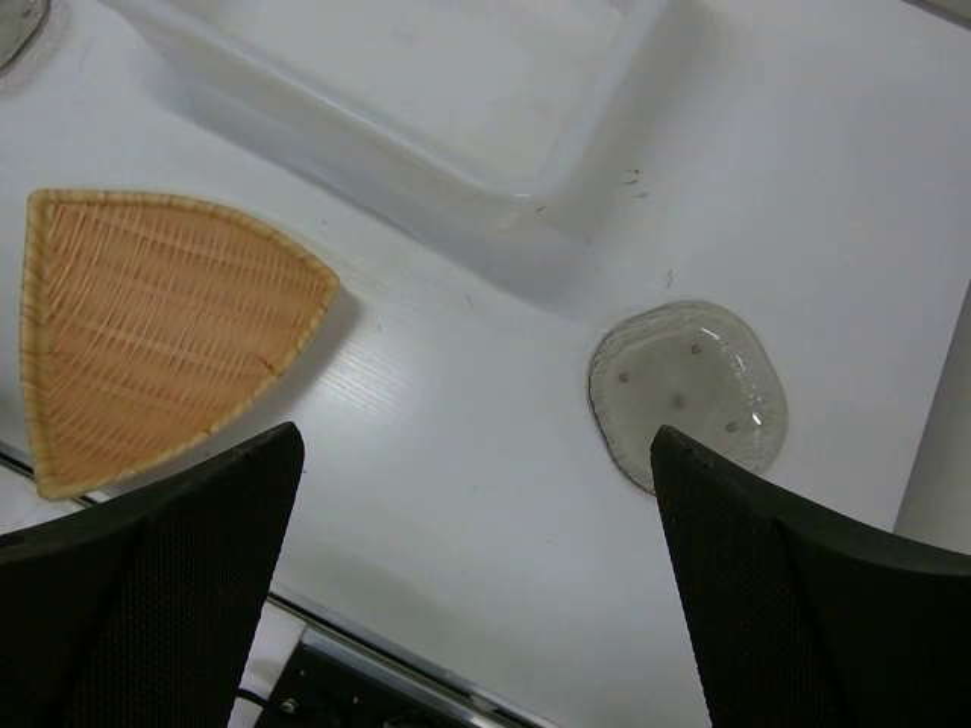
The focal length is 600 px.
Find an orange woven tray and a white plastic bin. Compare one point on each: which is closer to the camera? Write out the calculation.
Orange woven tray: pixel (170, 307), depth ≈ 43.9 cm
White plastic bin: pixel (460, 109), depth ≈ 49.6 cm
Depths: 43.9 < 49.6
Closer: orange woven tray
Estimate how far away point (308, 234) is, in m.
0.46
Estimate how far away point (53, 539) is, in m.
0.08
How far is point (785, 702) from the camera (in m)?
0.08
